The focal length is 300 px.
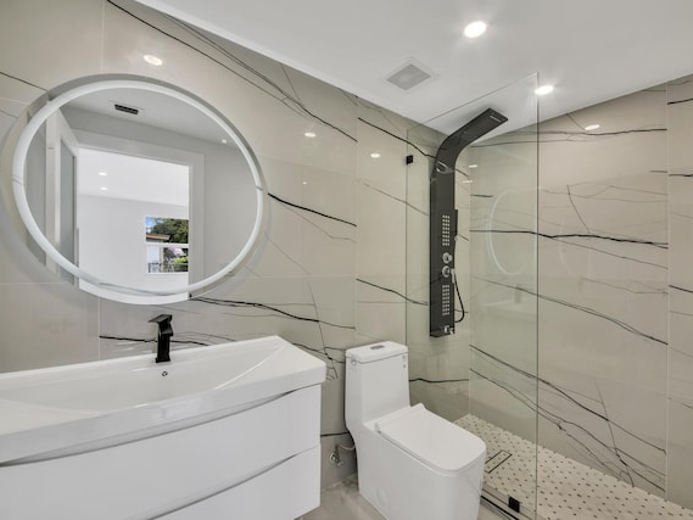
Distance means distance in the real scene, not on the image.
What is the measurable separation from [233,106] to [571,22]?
149 cm

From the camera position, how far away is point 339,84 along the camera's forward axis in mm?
1676

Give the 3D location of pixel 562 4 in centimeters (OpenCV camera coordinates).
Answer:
(83, -98, 112)

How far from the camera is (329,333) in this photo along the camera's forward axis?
5.41ft

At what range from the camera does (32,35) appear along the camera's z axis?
1009 mm

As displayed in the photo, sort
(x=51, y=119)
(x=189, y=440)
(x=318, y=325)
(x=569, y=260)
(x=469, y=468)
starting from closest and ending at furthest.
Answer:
(x=189, y=440) → (x=51, y=119) → (x=469, y=468) → (x=318, y=325) → (x=569, y=260)

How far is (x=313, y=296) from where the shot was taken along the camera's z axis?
1.59m

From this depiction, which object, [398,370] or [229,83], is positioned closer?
[229,83]

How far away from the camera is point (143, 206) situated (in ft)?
3.97

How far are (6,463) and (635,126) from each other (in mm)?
2955

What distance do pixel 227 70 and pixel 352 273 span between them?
1172mm

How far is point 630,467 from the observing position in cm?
173

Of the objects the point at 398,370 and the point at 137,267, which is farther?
the point at 398,370

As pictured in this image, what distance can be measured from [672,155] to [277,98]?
218 cm

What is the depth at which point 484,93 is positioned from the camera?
1.72m

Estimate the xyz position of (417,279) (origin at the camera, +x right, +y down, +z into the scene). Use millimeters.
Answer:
(495, 136, 2049)

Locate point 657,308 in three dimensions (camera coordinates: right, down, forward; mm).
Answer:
(1773, 278, 1650)

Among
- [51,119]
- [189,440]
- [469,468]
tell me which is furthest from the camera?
[469,468]

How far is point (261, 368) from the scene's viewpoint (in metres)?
1.10

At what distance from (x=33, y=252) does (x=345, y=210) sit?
1280 mm

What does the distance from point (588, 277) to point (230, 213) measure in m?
2.20

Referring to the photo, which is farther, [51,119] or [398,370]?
[398,370]

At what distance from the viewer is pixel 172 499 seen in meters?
0.81
